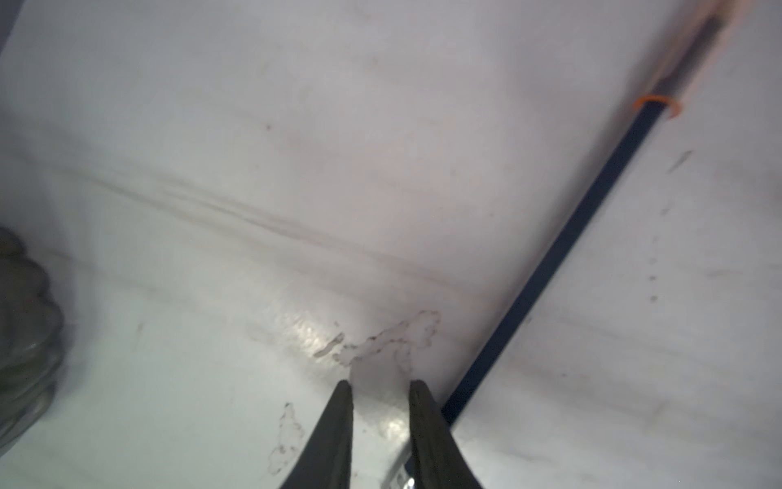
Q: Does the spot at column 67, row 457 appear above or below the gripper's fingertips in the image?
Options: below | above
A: below
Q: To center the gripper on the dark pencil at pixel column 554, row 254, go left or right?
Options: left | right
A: right
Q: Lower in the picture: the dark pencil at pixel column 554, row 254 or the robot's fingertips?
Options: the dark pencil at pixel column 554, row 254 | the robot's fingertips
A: the robot's fingertips
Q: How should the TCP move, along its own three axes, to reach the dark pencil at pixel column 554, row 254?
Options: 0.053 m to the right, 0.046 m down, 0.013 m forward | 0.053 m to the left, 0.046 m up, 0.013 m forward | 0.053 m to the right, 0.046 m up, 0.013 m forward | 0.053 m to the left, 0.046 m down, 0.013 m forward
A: 0.053 m to the right, 0.046 m up, 0.013 m forward
